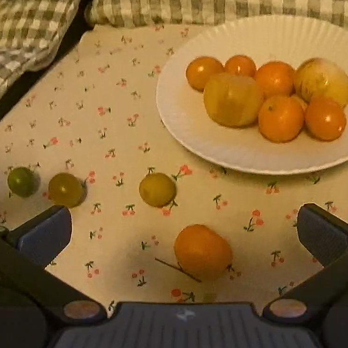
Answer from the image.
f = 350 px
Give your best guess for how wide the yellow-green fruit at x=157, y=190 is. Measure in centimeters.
The yellow-green fruit at x=157, y=190: about 3.0 cm.
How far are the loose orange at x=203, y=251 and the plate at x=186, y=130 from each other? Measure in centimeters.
Around 10.1 cm, point to point.
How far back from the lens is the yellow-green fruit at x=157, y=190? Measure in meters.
That's 0.265 m.
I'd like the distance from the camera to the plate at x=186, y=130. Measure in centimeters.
Roughly 27.8 cm.
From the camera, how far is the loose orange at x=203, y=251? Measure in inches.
About 8.3 in.
